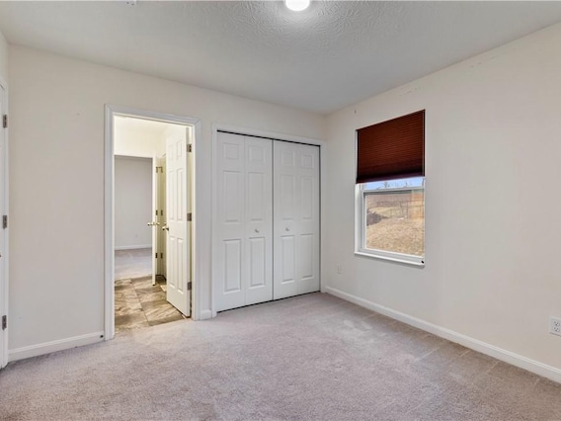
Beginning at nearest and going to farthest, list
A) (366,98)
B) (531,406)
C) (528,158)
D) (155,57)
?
(531,406) → (528,158) → (155,57) → (366,98)

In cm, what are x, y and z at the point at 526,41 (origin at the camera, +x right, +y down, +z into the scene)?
(178, -122, 214)

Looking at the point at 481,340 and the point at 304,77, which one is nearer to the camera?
the point at 481,340

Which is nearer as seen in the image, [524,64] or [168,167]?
[524,64]

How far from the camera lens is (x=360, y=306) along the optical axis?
138 inches

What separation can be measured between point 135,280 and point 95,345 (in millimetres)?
2527

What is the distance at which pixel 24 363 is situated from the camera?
2337mm

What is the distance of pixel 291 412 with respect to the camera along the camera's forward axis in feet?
5.74

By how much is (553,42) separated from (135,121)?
4.82 meters

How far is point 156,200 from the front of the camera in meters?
4.76

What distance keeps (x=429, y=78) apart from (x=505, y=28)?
76 centimetres

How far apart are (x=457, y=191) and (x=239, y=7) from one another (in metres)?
2.20

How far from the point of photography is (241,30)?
83.5 inches

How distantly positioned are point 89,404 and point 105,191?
5.30 ft

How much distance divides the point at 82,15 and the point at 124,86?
810mm

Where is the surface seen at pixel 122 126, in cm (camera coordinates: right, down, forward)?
(-253, -134, 501)

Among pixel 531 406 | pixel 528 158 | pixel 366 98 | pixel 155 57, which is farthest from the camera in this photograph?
pixel 366 98

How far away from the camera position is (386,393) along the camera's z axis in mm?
1904

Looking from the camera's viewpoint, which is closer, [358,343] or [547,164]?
[547,164]

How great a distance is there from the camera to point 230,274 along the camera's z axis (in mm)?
3476

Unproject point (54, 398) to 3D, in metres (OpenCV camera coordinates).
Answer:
(-1.37, 1.15, 1.92)

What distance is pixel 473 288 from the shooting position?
2.48 m

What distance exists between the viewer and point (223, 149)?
3.38 metres
